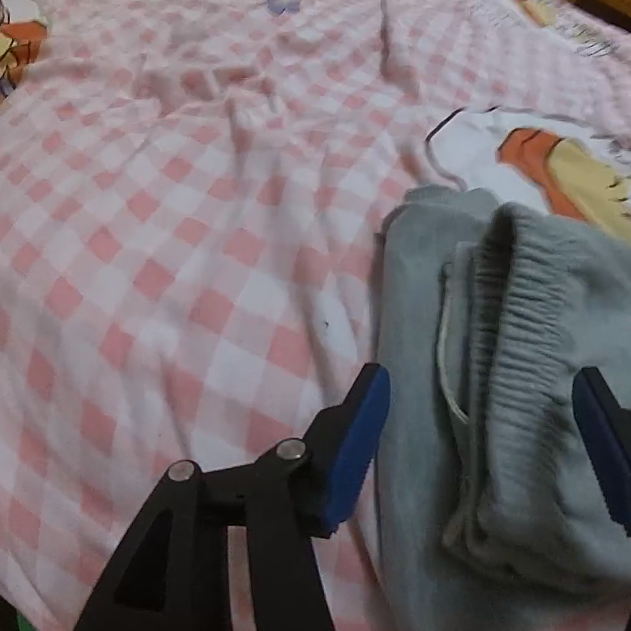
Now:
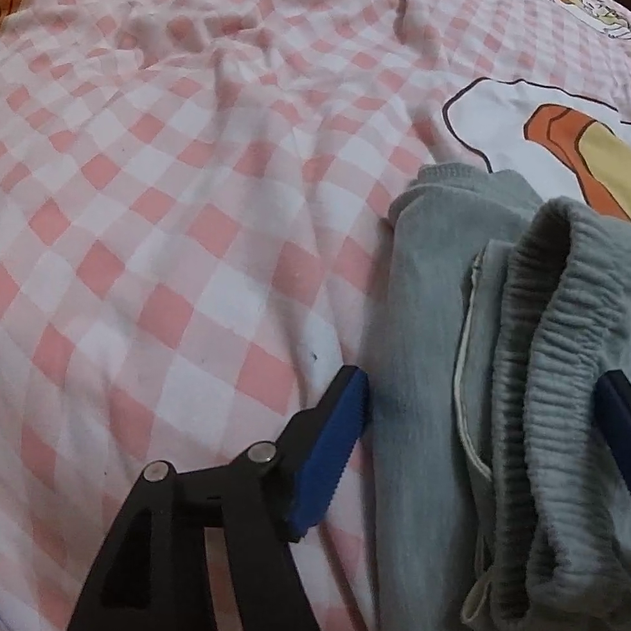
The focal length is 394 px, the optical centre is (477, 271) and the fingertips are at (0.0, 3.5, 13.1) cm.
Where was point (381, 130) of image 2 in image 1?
[373, 164]
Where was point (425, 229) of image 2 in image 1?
[408, 234]
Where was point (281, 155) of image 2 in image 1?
[292, 186]
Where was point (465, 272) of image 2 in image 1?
[440, 265]
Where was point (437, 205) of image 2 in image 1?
[416, 216]
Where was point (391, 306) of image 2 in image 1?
[386, 292]
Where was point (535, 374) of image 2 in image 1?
[502, 342]
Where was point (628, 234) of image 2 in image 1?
[573, 229]
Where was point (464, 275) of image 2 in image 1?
[440, 268]
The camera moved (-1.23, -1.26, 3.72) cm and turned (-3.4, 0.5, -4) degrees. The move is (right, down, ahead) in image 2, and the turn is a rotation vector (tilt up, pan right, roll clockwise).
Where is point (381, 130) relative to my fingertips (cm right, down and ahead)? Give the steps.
Same point in image 1: (373, 164)
Lens distortion: small
With the camera's turn undone = (373, 164) rotated by (3.4, -0.5, 4) degrees = (376, 131)
Shift in x = 376 − 381 = -5 px, too small to triangulate
Estimated depth ≈ 18.8 cm
Right of the camera ≈ -4.9 cm
Down from the camera ≈ -7.2 cm
Offset = (right, down, depth) − fingertips = (-4.9, -7.2, 18.8) − (0.0, 3.5, 13.1) = (-4.9, -10.7, 5.7) cm
Is that point where the fingertips would close? no
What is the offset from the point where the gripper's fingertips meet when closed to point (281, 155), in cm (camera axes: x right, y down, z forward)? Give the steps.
Same point in image 1: (292, 186)
Lens distortion: too large to triangulate
Estimated depth ≈ 13.0 cm
Right of the camera ≈ -7.3 cm
Down from the camera ≈ -4.3 cm
Offset = (right, down, depth) − fingertips = (-7.3, -4.3, 13.0) − (0.0, 3.5, 13.1) = (-7.3, -7.8, -0.1) cm
Is that point where the fingertips would close? no
